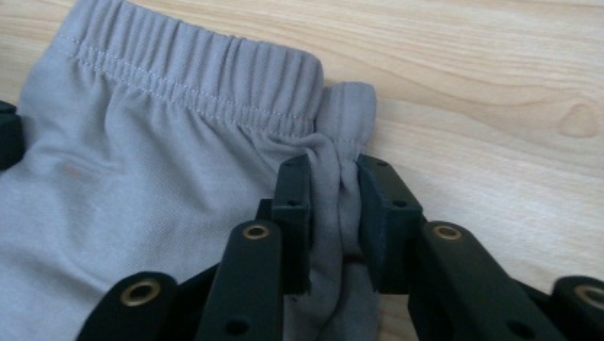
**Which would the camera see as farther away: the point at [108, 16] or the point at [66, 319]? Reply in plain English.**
Checking the point at [108, 16] against the point at [66, 319], the farther from the camera turns out to be the point at [108, 16].

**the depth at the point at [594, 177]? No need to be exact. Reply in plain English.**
The point at [594, 177] is at a depth of 105 millimetres.

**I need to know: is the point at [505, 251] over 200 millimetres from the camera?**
nope

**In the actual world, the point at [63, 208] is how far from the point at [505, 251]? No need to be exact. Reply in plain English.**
Taking depth into account, the point at [63, 208] and the point at [505, 251] are 145 millimetres apart.

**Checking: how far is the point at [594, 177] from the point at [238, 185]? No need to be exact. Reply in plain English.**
The distance separating the point at [594, 177] and the point at [238, 185] is roughly 118 millimetres.

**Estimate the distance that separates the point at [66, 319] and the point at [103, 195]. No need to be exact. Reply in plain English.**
The distance of the point at [66, 319] from the point at [103, 195] is about 37 millimetres.

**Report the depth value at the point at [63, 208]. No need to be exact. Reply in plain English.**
The range from the camera to the point at [63, 208] is 102 millimetres.

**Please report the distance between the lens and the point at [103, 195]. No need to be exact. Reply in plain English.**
The z-distance from the camera to the point at [103, 195] is 103 millimetres.

